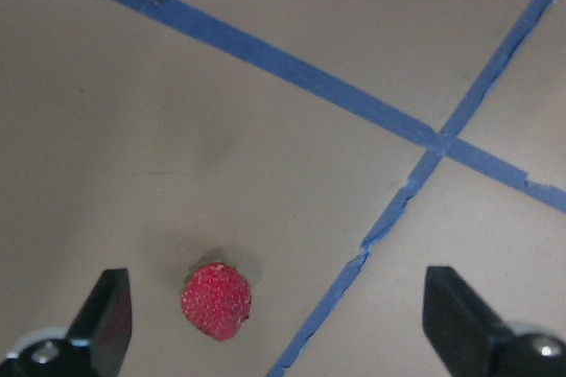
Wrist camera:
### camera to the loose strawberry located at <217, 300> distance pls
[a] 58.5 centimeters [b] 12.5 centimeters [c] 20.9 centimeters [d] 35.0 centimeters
[c]

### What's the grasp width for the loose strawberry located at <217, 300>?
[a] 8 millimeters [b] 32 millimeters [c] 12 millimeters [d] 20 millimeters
[b]

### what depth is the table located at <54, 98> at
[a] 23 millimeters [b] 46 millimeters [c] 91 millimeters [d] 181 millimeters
[d]

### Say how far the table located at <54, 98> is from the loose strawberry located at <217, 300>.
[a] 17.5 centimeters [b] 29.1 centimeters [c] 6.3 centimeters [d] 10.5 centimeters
[d]

